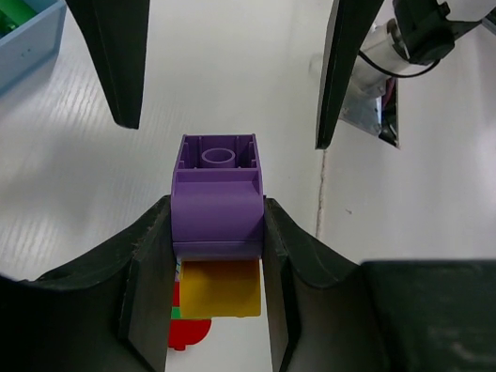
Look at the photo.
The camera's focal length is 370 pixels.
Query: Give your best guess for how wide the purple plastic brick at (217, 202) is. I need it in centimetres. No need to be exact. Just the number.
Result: 3
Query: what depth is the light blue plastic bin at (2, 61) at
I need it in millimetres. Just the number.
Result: 263
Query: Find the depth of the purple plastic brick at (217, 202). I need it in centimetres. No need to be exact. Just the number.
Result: 13
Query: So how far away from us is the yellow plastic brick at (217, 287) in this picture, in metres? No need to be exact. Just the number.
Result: 0.14
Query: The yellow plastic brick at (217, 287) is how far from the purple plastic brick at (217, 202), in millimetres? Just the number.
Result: 37
